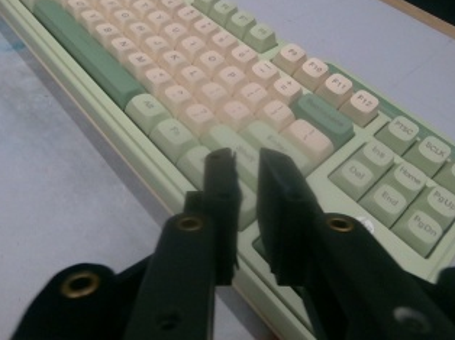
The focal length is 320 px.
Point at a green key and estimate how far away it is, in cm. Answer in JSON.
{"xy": [115, 80], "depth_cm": 18.0}
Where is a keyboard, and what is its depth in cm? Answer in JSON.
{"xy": [180, 74], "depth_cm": 19.0}
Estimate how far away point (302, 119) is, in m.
0.183
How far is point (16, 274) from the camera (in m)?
0.136
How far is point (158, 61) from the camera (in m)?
0.199
